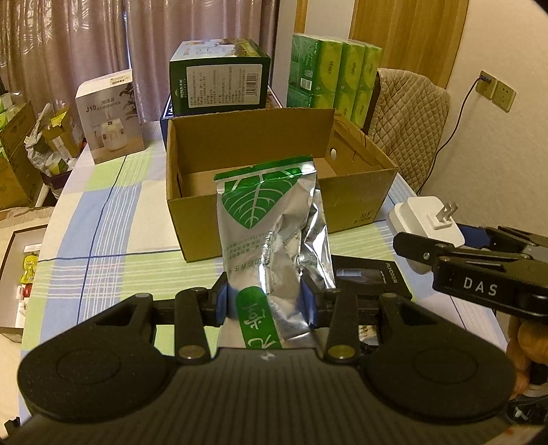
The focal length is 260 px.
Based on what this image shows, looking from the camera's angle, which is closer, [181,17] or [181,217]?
[181,217]

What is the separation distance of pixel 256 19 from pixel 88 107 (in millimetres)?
1113

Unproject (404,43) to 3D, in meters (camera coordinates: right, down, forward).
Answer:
(0.450, -0.568, 0.603)

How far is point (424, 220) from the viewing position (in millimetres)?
174

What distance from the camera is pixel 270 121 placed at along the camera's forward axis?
46.7 cm

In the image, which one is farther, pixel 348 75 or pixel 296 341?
pixel 348 75

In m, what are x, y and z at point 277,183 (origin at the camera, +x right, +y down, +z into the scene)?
(0.007, -0.021, 0.164)

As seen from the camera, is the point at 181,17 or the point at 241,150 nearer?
the point at 241,150

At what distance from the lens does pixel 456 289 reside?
0.11 m

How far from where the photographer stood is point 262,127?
1.552 feet

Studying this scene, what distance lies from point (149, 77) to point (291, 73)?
1114mm

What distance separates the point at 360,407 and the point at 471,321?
0.44 meters

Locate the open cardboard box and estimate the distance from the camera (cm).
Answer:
(279, 137), 50.2 cm

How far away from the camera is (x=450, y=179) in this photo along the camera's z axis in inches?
33.40

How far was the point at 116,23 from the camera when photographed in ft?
2.88

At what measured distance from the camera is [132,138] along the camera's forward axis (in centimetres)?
51.5

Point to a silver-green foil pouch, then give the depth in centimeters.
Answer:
[270, 226], 15.0 centimeters

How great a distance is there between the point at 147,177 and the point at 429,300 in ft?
1.90

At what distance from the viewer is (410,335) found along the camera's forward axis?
0.06m
